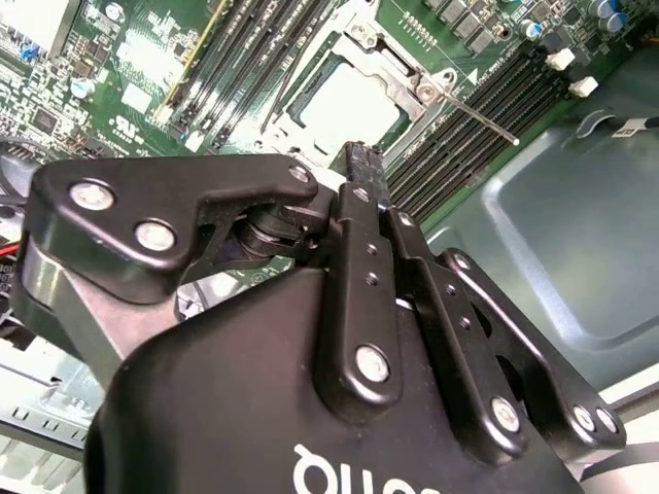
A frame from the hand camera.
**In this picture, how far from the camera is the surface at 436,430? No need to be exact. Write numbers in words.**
Three inches.

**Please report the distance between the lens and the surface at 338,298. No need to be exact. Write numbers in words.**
Three inches.

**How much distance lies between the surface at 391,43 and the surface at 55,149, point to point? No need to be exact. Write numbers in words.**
Eight inches.

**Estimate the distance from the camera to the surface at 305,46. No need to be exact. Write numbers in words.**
Eight inches.

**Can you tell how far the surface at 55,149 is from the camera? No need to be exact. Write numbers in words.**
Nine inches.

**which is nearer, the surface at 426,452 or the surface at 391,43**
The surface at 426,452.

